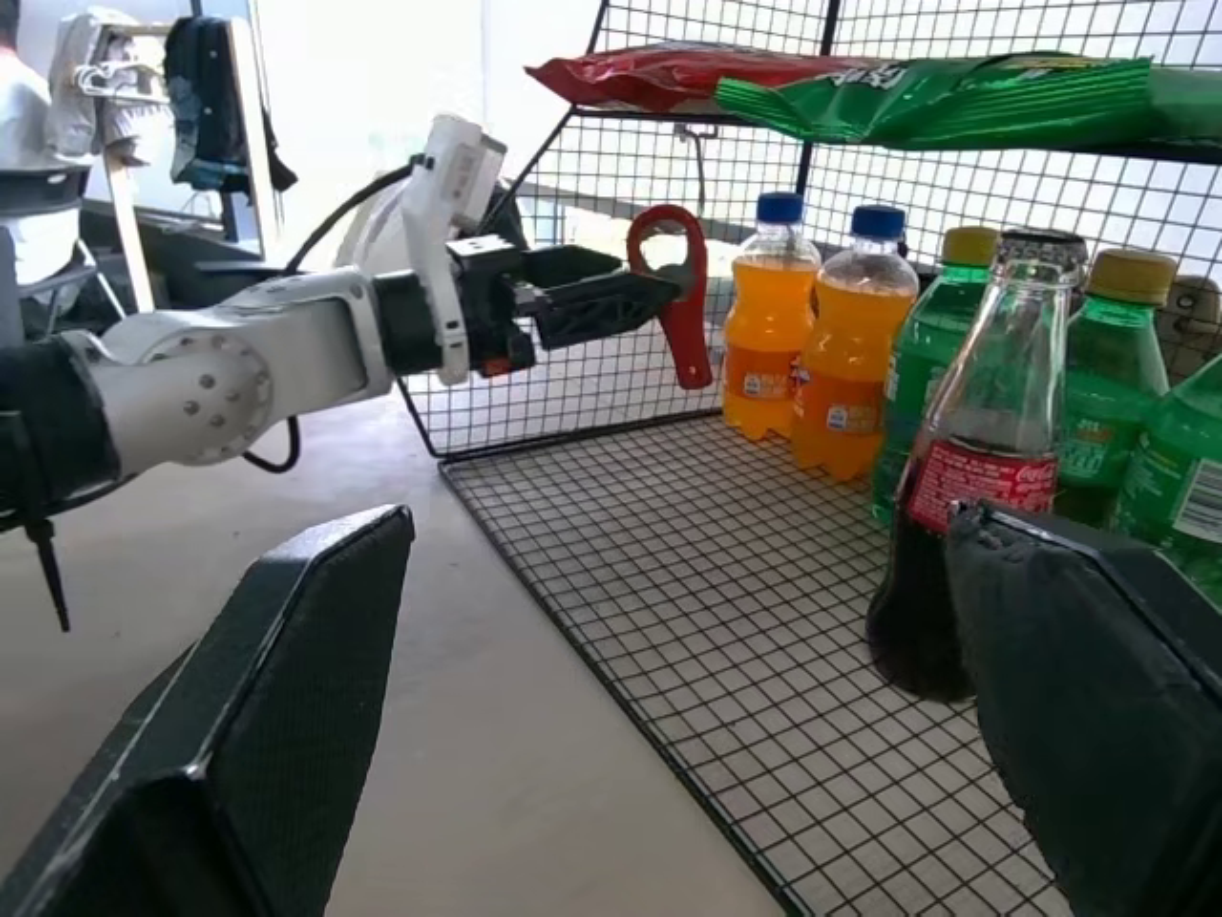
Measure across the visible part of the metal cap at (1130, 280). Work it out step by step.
Physical span ≈ 2.1 cm
Endpoints: (1128, 300), (1135, 251)
Span in pixels = √((1135 - 1128)² + (300 - 251)²) = 49 px
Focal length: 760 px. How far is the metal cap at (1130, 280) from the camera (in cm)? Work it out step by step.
Distance = focal length × physical span / span in pixels = 760 × 2.1 / 49 = 32.6 cm
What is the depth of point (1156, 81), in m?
0.182
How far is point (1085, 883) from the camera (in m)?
0.070
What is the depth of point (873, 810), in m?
0.254
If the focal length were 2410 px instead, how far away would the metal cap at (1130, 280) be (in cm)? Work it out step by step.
Distance = focal length × physical span / span in pixels = 2410 × 2.1 / 49 = 103.3 cm
